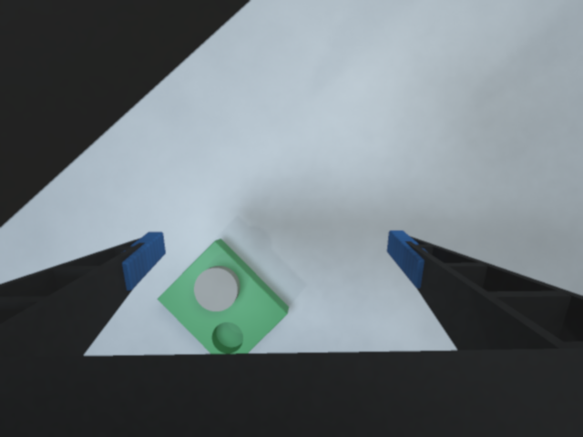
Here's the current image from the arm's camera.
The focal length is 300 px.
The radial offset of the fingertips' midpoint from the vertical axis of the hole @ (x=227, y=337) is 8.6 centimeters.
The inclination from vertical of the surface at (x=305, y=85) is 90°.
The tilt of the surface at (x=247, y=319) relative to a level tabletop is 0°.
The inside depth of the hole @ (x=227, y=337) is 1.0 centimeters.
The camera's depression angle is 87°.
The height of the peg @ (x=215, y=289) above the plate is 0.8 centimeters.
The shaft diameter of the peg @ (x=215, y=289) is 3.0 centimeters.
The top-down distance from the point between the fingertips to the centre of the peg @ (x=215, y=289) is 6.1 centimeters.
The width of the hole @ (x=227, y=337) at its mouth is 2.3 centimeters.
